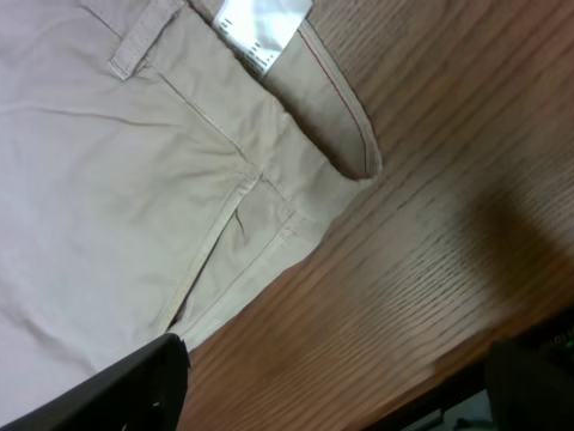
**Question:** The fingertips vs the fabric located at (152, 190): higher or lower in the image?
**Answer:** lower

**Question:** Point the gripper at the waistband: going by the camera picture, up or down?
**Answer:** up

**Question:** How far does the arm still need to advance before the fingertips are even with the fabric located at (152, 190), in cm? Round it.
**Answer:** 16 centimetres

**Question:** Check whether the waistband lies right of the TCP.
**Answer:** no

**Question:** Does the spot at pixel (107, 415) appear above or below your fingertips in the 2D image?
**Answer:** below

